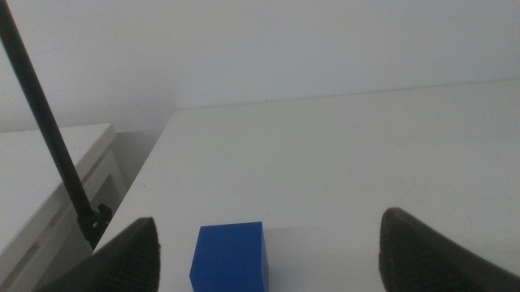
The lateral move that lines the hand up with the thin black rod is 25.7 cm to the left.
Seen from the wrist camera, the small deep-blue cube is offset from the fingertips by 2.4 cm to the left.
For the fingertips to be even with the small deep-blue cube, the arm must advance 10.9 cm.
